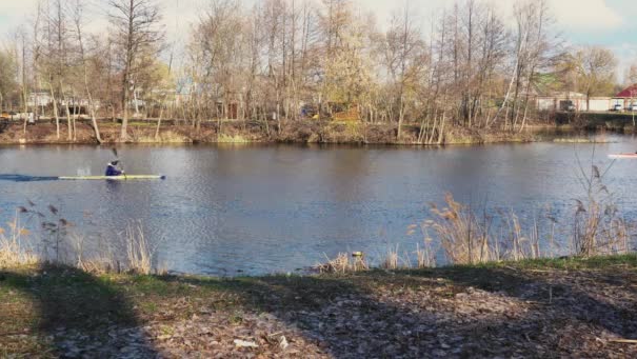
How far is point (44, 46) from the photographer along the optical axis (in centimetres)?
5079

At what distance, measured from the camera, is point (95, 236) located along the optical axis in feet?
55.1

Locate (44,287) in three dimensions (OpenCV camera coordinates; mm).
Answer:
(-3346, 1325, 7621)

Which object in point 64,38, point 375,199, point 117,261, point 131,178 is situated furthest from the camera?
point 64,38

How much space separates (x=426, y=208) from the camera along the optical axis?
69.2 ft

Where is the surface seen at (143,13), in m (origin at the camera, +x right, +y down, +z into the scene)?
(-13.92, -13.25, 49.66)

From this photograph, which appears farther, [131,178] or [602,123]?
[602,123]

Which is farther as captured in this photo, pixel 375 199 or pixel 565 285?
pixel 375 199

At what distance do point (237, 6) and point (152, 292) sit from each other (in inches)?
1998

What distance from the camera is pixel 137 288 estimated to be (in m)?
7.57

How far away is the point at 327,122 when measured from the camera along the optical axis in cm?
5246

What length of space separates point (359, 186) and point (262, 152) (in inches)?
697

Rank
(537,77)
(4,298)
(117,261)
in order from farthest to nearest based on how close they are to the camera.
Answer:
(537,77)
(117,261)
(4,298)

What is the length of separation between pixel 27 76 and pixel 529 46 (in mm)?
46622

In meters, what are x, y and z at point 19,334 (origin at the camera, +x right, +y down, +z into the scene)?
(-2.76, 1.43, 5.77)

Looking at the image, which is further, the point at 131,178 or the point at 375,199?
the point at 131,178

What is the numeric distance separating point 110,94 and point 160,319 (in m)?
50.2

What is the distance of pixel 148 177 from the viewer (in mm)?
29116

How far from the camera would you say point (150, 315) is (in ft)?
21.0

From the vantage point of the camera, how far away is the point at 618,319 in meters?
6.40

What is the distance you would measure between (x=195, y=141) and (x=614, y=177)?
107ft

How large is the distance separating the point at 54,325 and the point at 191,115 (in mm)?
52058

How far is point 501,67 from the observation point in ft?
201
